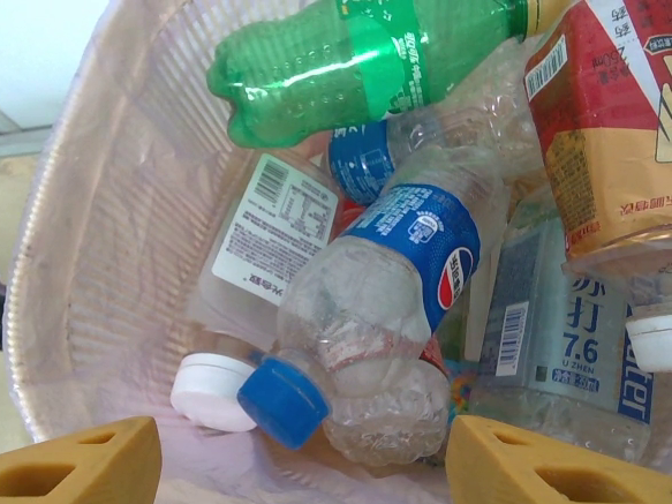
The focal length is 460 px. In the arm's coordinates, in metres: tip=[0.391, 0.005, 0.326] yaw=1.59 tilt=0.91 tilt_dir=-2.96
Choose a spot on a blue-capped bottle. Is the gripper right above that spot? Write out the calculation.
Blue-capped bottle: at (384, 278)
Where the gripper would land: (359, 457)
Offset right in the picture ≈ 0.017 m
Offset up in the picture ≈ 0.059 m
Picture right, in the arm's axes = (cos(yaw), sin(yaw)) = (cos(1.59), sin(1.59)) = (-0.019, 1.000)
Picture up, in the arm's axes = (-sin(yaw), cos(yaw)) = (-1.000, -0.019)
Move = offset right * picture right + offset up * picture up = 0.017 * (-0.019, 1.000) + 0.059 * (-1.000, -0.019) = (-0.059, 0.016) m
Goal = tip + move = (0.391, 0.005) + (-0.059, 0.016) = (0.332, 0.021) m
Distance to move = sqrt((-0.059)^2 + 0.016^2) = 0.061 m
Lined up (within 0.02 m)? 0.061 >= 0.02, so no
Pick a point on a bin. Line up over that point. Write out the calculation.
Bin: at (107, 254)
Where the gripper would land: (359, 457)
Offset right in the picture ≈ -0.093 m
Offset up in the picture ≈ 0.075 m
Picture right, in the arm's axes = (cos(yaw), sin(yaw)) = (cos(1.59), sin(1.59)) = (-0.019, 1.000)
Picture up, in the arm's axes = (-sin(yaw), cos(yaw)) = (-1.000, -0.019)
Move = offset right * picture right + offset up * picture up = -0.093 * (-0.019, 1.000) + 0.075 * (-1.000, -0.019) = (-0.073, -0.094) m
Goal = tip + move = (0.391, 0.005) + (-0.073, -0.094) = (0.318, -0.089) m
Distance to move = sqrt((-0.073)^2 + (-0.094)^2) = 0.119 m
Already lined up (within 0.02 m)? 0.119 >= 0.02, so no
